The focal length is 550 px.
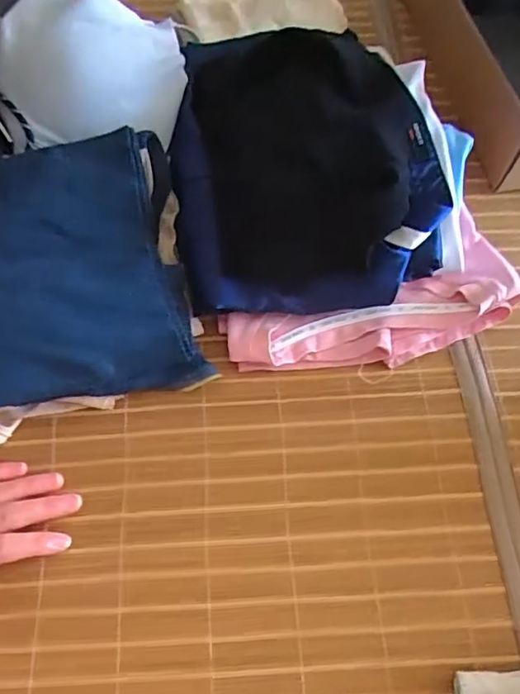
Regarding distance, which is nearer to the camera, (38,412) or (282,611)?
(282,611)

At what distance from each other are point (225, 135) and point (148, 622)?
38.9 cm

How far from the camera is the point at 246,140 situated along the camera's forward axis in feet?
1.508

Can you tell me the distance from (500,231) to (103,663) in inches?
18.49

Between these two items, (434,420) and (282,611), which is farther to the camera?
(434,420)

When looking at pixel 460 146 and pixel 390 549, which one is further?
pixel 460 146

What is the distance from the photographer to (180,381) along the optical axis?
1.452 ft

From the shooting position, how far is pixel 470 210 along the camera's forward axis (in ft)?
1.644

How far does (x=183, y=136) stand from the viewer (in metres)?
0.492

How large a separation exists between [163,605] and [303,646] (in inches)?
3.96

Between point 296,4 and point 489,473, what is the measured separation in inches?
17.84

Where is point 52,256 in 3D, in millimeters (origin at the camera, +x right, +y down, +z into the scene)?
(-160, -70, 427)

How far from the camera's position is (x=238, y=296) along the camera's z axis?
17.40 inches

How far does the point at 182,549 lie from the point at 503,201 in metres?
0.413

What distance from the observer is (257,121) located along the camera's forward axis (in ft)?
1.559

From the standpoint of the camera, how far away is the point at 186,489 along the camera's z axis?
427 mm

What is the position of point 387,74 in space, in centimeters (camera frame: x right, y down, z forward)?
(9.9, -21.2, 43.2)

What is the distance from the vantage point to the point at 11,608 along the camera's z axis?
0.394m

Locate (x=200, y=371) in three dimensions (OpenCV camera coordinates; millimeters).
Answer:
(-47, 19, 443)

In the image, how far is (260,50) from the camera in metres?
0.486

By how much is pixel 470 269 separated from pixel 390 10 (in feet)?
1.161
